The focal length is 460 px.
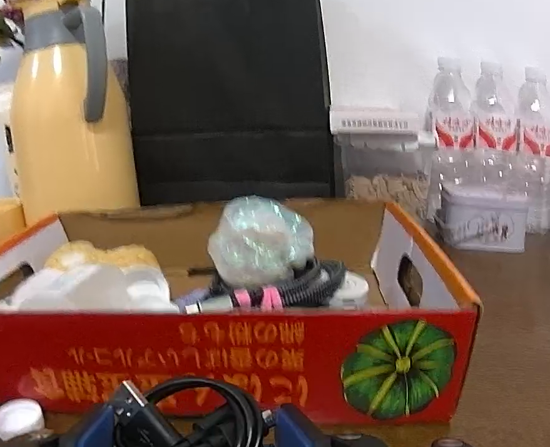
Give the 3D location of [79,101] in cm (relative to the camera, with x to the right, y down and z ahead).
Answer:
(-19.6, -13.3, 44.4)

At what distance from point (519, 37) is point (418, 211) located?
0.317m

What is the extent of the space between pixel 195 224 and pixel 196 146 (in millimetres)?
177

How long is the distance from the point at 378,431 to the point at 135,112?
0.499 m

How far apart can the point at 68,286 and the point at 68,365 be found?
50 millimetres

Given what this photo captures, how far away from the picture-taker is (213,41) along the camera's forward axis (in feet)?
1.781

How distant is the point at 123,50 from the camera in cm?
65.4

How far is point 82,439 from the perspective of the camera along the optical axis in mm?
91

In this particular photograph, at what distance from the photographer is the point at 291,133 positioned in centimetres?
54.6

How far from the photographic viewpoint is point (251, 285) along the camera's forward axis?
272 millimetres

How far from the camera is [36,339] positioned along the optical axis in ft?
0.703

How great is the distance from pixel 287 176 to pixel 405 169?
141 mm

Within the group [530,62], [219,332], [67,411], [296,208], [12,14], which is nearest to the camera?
[219,332]

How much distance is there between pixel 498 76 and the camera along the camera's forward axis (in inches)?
21.96

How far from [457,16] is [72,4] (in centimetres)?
48.8

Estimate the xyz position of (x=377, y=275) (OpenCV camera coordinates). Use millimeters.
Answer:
(93, 44, 414)

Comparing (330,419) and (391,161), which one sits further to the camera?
(391,161)

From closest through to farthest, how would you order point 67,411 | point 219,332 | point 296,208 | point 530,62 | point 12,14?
point 219,332 < point 67,411 < point 296,208 < point 12,14 < point 530,62

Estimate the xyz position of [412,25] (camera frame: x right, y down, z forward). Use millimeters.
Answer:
(197, -277, 589)

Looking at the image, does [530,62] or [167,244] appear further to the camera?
[530,62]

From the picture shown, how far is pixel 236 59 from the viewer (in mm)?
541

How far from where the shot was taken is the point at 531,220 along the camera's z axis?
0.569 metres

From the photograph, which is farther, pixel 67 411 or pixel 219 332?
pixel 67 411
